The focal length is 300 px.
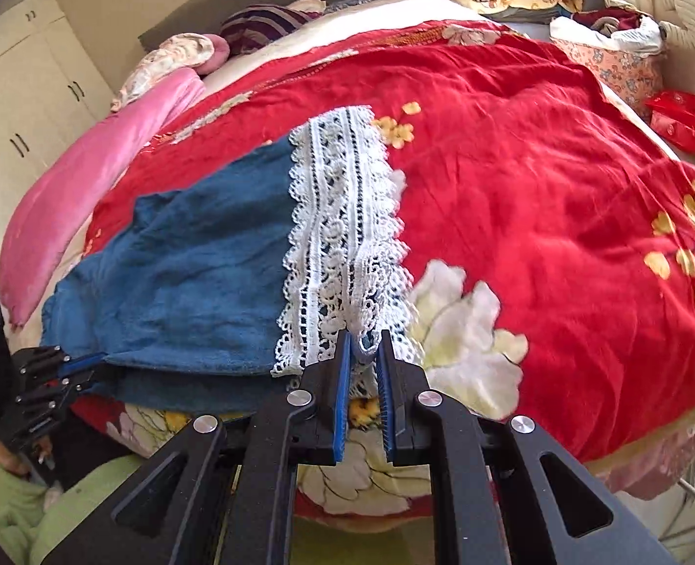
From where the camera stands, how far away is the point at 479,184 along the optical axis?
170 mm

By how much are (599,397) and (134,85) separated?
1.54m

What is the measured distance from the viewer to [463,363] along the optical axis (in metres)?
0.12

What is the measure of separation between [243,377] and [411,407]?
0.12 metres

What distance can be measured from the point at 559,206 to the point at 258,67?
73.6 centimetres

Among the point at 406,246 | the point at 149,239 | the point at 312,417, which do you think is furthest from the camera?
the point at 149,239

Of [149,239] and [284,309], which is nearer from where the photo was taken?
[284,309]

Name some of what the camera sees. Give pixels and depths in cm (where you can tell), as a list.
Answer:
- lace hem [341, 230]
- striped purple cushion [263, 25]: 105.0 cm
- long pink bolster [86, 172]

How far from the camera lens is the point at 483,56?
24.9cm

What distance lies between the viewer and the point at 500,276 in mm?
139

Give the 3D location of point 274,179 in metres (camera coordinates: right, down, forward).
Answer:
(-0.056, -0.077, 0.214)

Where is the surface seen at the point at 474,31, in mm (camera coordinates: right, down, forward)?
(177, -357, 293)

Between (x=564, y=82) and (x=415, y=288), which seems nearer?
(x=415, y=288)

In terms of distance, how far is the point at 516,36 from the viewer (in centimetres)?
25.1

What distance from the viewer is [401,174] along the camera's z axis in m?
0.20

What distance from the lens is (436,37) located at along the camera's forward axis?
13.34 inches

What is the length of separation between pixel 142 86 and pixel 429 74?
126.5cm

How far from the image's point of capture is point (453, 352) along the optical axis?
0.422 feet
